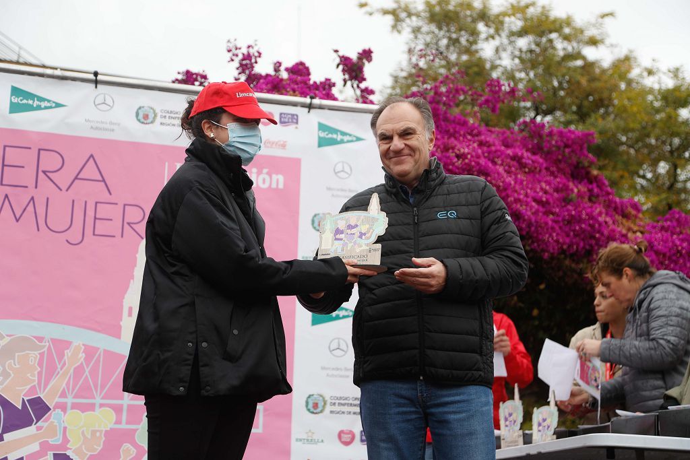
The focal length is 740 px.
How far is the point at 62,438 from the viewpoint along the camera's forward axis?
3.85m

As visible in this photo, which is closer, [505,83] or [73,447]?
[73,447]

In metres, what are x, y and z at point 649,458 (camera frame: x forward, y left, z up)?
(2.81, -1.16, -0.87)

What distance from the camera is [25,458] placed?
378 cm

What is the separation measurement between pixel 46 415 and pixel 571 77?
11.2 meters

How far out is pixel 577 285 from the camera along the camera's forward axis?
329 inches

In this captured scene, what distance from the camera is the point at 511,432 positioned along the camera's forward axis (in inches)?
140

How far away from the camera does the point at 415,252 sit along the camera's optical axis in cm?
262

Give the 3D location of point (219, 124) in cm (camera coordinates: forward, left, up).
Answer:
(259, 44, 37)

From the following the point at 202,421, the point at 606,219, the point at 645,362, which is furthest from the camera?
the point at 606,219

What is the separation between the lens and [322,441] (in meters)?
4.21

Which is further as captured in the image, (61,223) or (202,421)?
(61,223)

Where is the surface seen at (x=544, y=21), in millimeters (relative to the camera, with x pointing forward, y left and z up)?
(13273, -3588, 3752)

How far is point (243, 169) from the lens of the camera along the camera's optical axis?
2.57m

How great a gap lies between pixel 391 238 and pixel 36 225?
227cm

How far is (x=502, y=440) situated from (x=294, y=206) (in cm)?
180

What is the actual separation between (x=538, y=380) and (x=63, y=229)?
638 cm

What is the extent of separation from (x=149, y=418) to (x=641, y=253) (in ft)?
10.1

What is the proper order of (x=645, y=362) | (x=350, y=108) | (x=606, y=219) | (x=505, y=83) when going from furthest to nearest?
(x=505, y=83) → (x=606, y=219) → (x=350, y=108) → (x=645, y=362)

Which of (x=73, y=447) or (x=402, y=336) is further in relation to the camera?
(x=73, y=447)

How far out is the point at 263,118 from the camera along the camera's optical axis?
254cm

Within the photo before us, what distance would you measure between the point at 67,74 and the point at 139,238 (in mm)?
1009

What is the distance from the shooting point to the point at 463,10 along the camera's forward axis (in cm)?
1362
